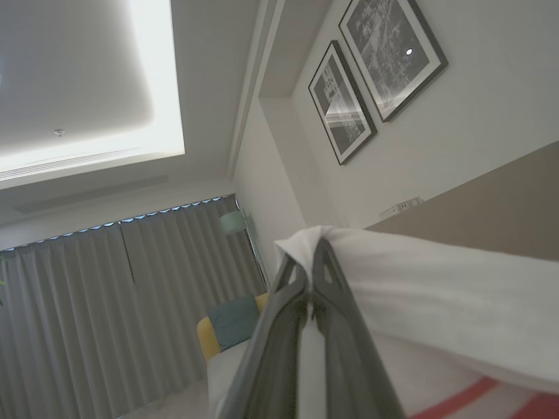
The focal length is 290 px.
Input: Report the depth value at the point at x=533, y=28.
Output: 0.79 m
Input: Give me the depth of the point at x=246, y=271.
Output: 3.79 m
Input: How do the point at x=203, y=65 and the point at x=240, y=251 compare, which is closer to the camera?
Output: the point at x=203, y=65
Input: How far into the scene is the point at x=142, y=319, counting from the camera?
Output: 3.34 m
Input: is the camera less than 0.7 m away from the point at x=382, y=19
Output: no
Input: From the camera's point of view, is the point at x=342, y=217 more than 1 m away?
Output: yes
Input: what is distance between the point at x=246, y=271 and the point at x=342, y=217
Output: 2.05 m
